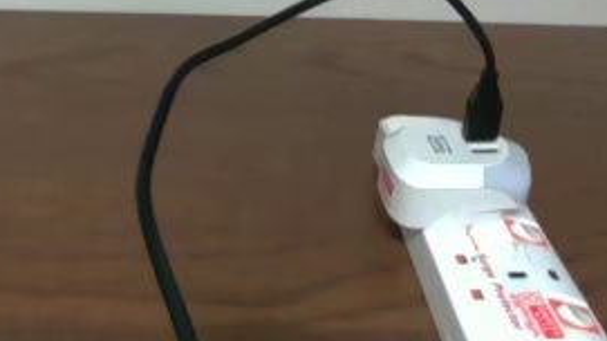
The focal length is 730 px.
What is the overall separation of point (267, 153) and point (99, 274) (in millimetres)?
135

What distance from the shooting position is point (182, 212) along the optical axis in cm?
38.3

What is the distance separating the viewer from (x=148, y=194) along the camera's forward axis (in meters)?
0.394

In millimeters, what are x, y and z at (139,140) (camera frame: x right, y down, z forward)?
(-100, -19, 439)

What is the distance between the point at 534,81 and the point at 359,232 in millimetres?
231

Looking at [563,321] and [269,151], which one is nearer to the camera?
[563,321]

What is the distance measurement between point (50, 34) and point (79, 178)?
201 mm

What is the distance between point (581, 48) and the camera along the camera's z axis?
59.4 centimetres

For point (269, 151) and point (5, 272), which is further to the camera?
point (269, 151)

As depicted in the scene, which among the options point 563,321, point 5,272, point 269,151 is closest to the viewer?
point 563,321

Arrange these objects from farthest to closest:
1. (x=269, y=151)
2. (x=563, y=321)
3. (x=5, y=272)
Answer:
1. (x=269, y=151)
2. (x=5, y=272)
3. (x=563, y=321)

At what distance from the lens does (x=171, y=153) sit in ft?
1.410

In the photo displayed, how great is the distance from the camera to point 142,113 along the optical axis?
1.524 feet

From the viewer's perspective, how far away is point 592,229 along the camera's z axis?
39.8cm

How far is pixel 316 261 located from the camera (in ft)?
1.175

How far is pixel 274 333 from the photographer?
31.9cm

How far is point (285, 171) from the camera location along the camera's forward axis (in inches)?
16.59

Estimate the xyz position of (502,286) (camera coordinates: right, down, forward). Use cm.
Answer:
(8.5, 4.9, 31.9)

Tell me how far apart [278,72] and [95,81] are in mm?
131

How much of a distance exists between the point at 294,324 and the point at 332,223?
7.5 centimetres

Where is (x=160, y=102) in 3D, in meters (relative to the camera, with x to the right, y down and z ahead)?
(-0.095, -0.046, 0.476)

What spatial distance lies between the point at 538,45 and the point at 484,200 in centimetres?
28.0
